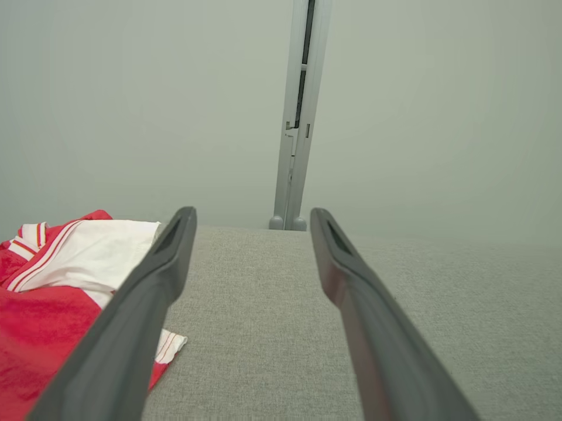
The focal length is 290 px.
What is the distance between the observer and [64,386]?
46mm

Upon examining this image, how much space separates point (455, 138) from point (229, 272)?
735 mm

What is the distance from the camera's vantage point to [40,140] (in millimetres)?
649

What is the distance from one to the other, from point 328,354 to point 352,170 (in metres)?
0.601

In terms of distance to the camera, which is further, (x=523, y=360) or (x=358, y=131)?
(x=358, y=131)

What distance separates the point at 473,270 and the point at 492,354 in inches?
6.69

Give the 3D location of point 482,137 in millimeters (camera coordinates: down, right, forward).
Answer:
(-194, 532, 811)

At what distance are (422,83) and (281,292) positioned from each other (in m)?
0.660

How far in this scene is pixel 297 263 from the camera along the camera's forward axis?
39.6 centimetres

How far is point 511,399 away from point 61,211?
3.127 ft

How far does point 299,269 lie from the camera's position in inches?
14.95

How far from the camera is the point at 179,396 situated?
0.216 metres

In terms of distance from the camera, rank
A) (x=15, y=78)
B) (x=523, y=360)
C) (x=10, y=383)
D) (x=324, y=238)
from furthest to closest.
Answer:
(x=15, y=78), (x=523, y=360), (x=10, y=383), (x=324, y=238)

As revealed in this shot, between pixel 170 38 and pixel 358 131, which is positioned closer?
pixel 170 38

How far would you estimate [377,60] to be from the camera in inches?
27.22

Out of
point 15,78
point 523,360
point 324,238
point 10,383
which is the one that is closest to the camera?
point 324,238

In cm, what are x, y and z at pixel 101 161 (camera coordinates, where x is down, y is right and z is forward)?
(-12.8, -47.0, 69.6)

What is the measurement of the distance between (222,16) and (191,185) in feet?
1.350

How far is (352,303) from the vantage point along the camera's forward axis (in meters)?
0.076

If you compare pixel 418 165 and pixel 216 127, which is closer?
pixel 216 127

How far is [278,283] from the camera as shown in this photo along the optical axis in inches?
13.72

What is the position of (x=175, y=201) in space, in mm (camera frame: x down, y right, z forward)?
(-25, -291, 766)

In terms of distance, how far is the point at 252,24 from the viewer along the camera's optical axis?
62.4cm
